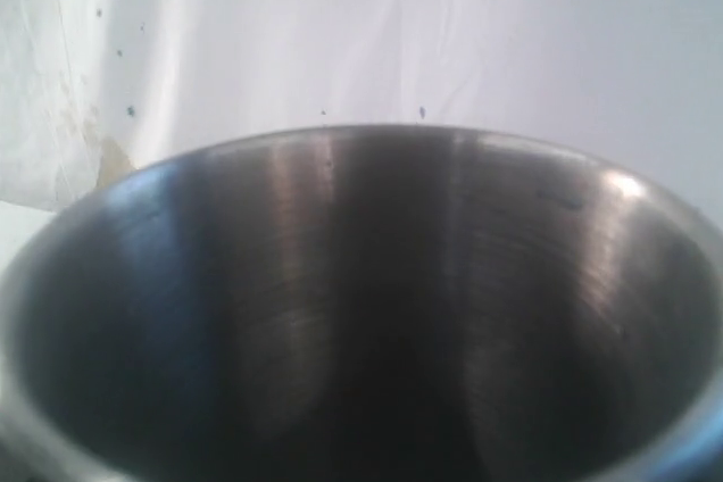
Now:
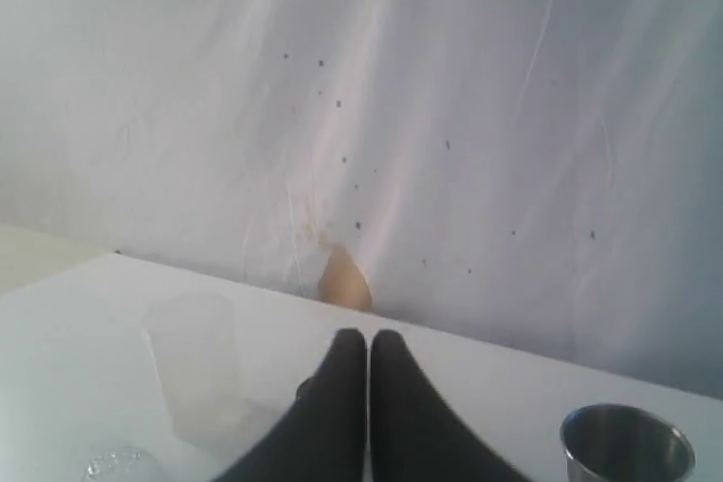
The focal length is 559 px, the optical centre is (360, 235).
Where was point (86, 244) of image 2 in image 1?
out of view
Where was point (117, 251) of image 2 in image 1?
out of view
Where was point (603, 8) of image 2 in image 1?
out of view
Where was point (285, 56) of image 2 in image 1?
out of view
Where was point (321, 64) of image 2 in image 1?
out of view
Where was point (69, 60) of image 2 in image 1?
out of view
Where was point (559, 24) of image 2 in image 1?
out of view
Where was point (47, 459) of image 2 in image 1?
out of view
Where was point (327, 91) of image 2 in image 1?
out of view
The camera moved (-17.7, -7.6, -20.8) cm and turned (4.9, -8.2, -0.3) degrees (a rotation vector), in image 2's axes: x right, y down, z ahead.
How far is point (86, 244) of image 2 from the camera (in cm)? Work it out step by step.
In image 1: out of view, so can't triangulate
Depth ≈ 121.4 cm
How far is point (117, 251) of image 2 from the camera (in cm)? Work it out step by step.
In image 1: out of view, so can't triangulate
Depth ≈ 120.2 cm
